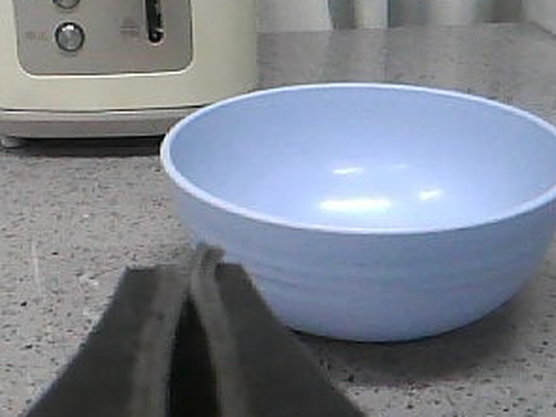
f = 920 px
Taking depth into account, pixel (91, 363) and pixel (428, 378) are 21 centimeters apart.
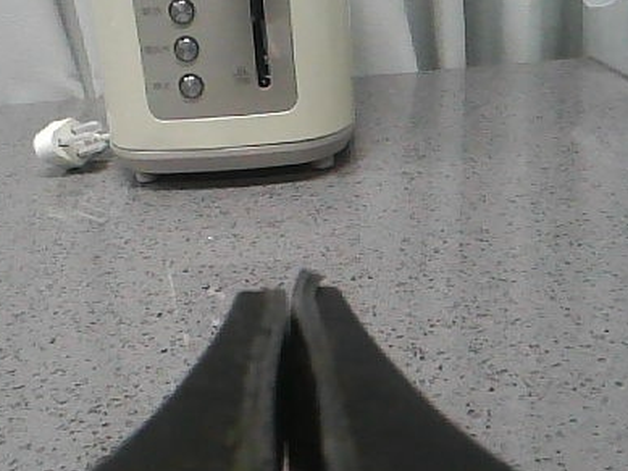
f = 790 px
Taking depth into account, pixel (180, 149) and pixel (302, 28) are 10 centimeters apart.
